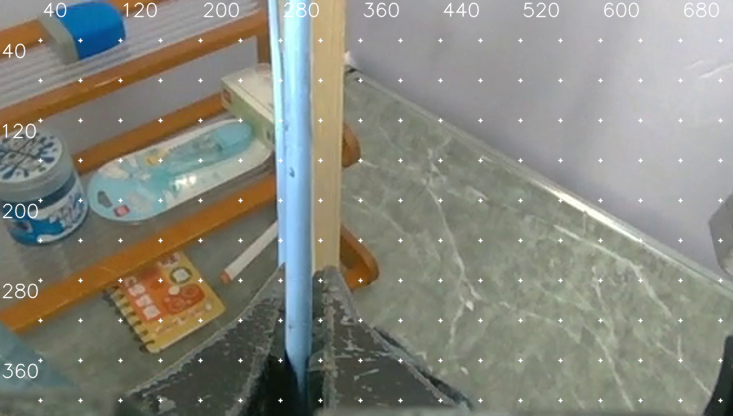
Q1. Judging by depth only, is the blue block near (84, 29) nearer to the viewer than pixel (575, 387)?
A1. yes

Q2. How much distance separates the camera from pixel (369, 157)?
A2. The camera is 858 mm from pixel (369, 157).

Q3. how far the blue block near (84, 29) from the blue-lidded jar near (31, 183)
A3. Close to 120 mm.

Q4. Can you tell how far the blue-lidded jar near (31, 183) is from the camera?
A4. Close to 504 mm.

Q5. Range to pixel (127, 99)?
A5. Roughly 637 mm from the viewpoint.

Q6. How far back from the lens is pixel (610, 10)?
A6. About 718 mm.

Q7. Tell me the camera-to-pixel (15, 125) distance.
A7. Approximately 442 mm.

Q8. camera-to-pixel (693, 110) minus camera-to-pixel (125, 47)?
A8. Around 208 mm, I think.

